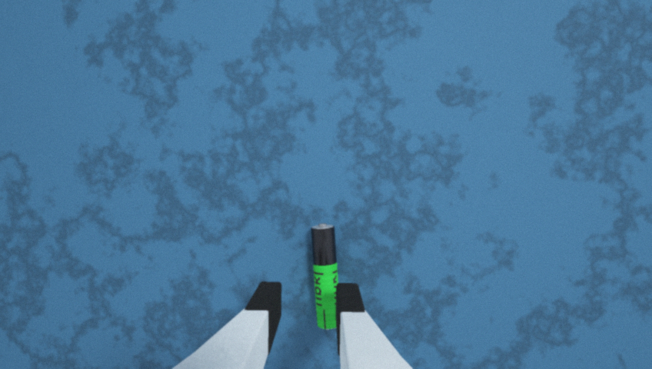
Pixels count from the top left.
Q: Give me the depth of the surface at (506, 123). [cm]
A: The camera is 17.0 cm from the surface at (506, 123).
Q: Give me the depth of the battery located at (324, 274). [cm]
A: The camera is 16.8 cm from the battery located at (324, 274).
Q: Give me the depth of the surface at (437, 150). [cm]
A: The camera is 17.3 cm from the surface at (437, 150).
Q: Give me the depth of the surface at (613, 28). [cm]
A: The camera is 16.5 cm from the surface at (613, 28).
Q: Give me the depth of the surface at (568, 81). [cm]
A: The camera is 16.7 cm from the surface at (568, 81).
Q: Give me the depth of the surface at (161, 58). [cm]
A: The camera is 17.9 cm from the surface at (161, 58).
